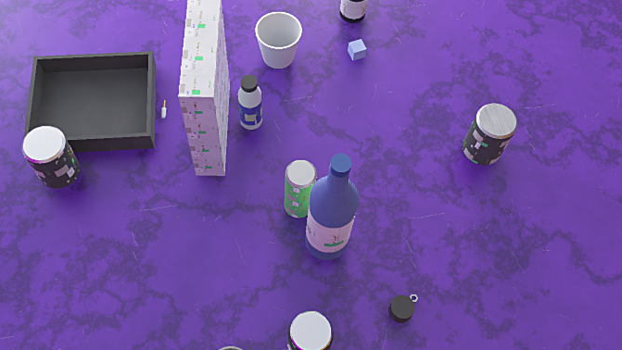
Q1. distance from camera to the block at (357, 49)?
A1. 1.39 metres

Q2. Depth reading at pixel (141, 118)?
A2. 1.32 metres

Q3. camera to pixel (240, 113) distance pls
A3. 1.29 metres

